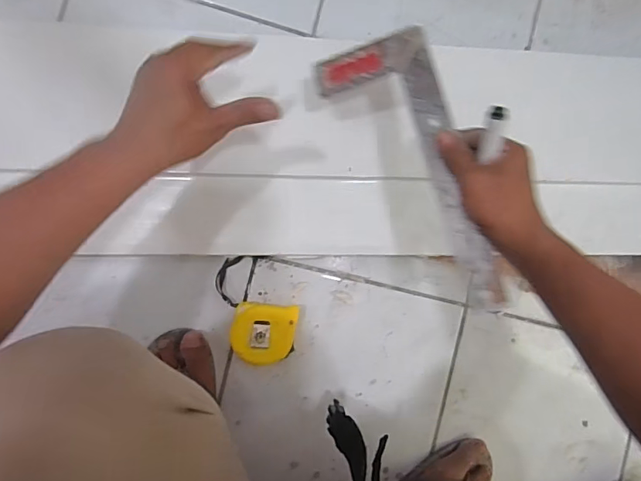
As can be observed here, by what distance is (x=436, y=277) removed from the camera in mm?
631

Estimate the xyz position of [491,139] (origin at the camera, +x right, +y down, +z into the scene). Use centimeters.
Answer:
(15.1, -8.9, 40.0)

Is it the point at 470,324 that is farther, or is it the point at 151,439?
the point at 470,324

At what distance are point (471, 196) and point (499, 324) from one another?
0.300 meters

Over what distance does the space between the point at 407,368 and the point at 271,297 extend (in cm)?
21.3

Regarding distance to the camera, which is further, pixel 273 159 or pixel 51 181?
pixel 273 159

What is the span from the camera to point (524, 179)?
15.62 inches

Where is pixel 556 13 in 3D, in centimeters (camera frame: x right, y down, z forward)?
(33.5, -32.2, 63.5)

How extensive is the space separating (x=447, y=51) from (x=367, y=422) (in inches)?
20.41

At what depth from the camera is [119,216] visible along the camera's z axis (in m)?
0.577

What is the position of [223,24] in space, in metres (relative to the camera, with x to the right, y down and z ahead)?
(-0.122, -0.275, 0.605)

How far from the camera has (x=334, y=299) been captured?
2.053ft

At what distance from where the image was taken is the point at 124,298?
0.607 m

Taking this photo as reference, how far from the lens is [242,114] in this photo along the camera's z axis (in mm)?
413

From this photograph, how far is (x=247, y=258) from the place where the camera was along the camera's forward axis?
61.7 cm

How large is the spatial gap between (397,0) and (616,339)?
0.505 metres

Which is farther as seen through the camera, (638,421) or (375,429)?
(375,429)

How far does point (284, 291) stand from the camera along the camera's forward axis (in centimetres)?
62.2

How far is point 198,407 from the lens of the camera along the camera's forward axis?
0.294 meters

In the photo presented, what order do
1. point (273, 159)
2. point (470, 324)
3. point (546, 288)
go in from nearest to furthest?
point (546, 288) → point (273, 159) → point (470, 324)

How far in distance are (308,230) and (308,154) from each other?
96mm

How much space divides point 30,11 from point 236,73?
9.94 inches

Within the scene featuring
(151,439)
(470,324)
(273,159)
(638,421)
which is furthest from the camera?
(470,324)
